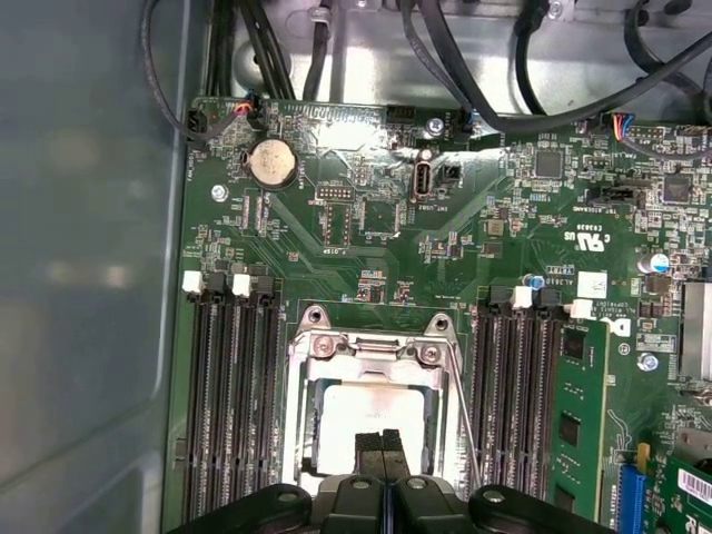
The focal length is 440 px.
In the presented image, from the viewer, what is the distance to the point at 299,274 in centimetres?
19.6

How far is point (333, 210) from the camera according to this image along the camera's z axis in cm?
19.7

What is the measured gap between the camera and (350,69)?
0.212 m

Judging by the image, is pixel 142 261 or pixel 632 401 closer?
pixel 142 261

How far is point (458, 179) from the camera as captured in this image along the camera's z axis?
0.633ft

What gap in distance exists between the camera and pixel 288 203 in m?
0.197

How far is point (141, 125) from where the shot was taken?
0.534 feet

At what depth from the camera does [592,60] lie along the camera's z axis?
0.211m

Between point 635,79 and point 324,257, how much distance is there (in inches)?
6.79

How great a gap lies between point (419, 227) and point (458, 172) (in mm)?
29

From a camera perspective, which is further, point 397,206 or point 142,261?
point 397,206

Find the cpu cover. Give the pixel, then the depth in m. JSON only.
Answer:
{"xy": [374, 353], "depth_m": 0.189}

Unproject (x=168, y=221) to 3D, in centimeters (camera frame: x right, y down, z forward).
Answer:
(-8.0, -2.1, 19.0)

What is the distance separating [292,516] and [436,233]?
13.3 cm

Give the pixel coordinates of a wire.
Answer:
(461, 412)

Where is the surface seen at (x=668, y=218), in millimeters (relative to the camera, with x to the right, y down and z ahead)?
(141, -24, 195)

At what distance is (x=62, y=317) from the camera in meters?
0.125

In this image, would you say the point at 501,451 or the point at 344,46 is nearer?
the point at 501,451

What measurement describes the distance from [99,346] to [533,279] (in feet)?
0.554
